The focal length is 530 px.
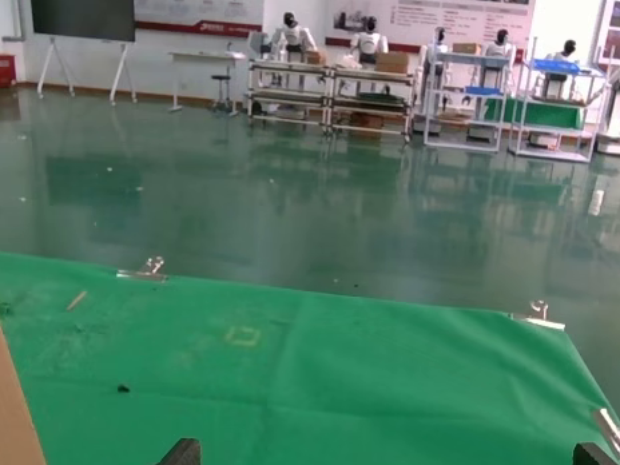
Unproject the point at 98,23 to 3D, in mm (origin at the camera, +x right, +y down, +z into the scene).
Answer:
(-2179, -2162, 5567)

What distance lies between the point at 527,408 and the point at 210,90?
5.670m

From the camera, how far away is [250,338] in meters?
0.649

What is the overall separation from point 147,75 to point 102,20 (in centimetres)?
67.1

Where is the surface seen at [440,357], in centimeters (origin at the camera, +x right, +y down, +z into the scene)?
(16.0, 15.3, 63.1)

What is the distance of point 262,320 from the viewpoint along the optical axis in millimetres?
695

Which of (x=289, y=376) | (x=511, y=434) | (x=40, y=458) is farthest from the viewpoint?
(x=289, y=376)

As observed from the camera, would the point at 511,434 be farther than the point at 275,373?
No

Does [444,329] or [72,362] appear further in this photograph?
[444,329]

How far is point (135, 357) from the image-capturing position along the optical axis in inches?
23.45

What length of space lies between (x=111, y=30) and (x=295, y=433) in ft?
19.453

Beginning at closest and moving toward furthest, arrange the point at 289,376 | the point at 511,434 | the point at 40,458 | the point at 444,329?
1. the point at 40,458
2. the point at 511,434
3. the point at 289,376
4. the point at 444,329

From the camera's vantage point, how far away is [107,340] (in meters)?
0.629

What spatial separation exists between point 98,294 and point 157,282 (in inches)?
3.24

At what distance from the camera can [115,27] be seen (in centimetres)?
555.9

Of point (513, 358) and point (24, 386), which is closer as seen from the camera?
point (24, 386)

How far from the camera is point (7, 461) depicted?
355 mm

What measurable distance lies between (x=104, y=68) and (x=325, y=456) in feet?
20.255

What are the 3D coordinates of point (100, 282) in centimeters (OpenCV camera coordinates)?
(-29.6, 7.1, 77.2)

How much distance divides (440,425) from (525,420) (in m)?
0.095

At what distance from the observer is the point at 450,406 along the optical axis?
0.539 meters

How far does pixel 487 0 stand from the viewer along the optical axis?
5127 mm

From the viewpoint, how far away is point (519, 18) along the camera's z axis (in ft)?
16.815
